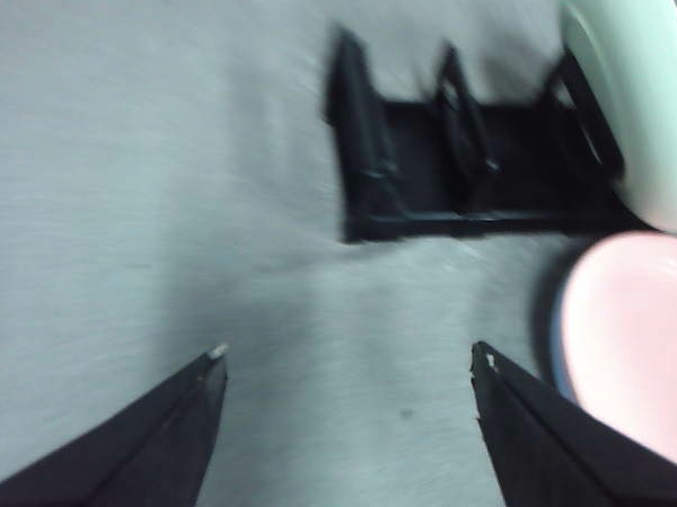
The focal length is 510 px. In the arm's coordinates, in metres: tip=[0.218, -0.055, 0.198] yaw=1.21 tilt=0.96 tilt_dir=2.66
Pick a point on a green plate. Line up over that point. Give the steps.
Green plate: at (635, 91)
Spot straight below the gripper: (294, 481)
Offset right in the image: about 0.159 m
Offset up in the image: about 0.172 m
Image right, in the arm's axes = (cos(yaw), sin(yaw)) = (cos(1.21), sin(1.21)) = (0.353, 0.936)
Image up, in the arm's axes = (-sin(yaw), cos(yaw)) = (-0.936, 0.353)
Move = offset right * image right + offset up * image up = 0.159 * (0.353, 0.936) + 0.172 * (-0.936, 0.353) = (-0.105, 0.210) m
New position = tip + move = (0.218, -0.055) + (-0.105, 0.210) = (0.113, 0.155) m
Length of the move = sqrt((-0.105)^2 + 0.210^2) = 0.235 m
Lined up before the move (within 0.02 m)? 0.235 >= 0.02, so no
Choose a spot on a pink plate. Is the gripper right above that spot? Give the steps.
Pink plate: at (641, 338)
Spot straight below the gripper: (294, 481)
Offset right in the image: about 0.227 m
Offset up in the image: about 0.092 m
Image right, in the arm's axes = (cos(yaw), sin(yaw)) = (cos(1.21), sin(1.21)) = (0.353, 0.936)
Image up, in the arm's axes = (-sin(yaw), cos(yaw)) = (-0.936, 0.353)
Move = offset right * image right + offset up * image up = 0.227 * (0.353, 0.936) + 0.092 * (-0.936, 0.353) = (-0.006, 0.245) m
New position = tip + move = (0.218, -0.055) + (-0.006, 0.245) = (0.212, 0.190) m
Length of the move = sqrt((-0.006)^2 + 0.245^2) = 0.245 m
Lined up (within 0.02 m)? 0.245 >= 0.02, so no
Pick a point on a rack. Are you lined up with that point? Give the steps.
Rack: at (455, 163)
Spot straight below the gripper: (294, 481)
Offset right in the image: about 0.101 m
Offset up in the image: about 0.208 m
Image right, in the arm's axes = (cos(yaw), sin(yaw)) = (cos(1.21), sin(1.21)) = (0.353, 0.936)
Image up, in the arm's axes = (-sin(yaw), cos(yaw)) = (-0.936, 0.353)
Move = offset right * image right + offset up * image up = 0.101 * (0.353, 0.936) + 0.208 * (-0.936, 0.353) = (-0.159, 0.168) m
New position = tip + move = (0.218, -0.055) + (-0.159, 0.168) = (0.059, 0.113) m
Length of the move = sqrt((-0.159)^2 + 0.168^2) = 0.231 m
Lined up (within 0.02 m)? 0.231 >= 0.02, so no
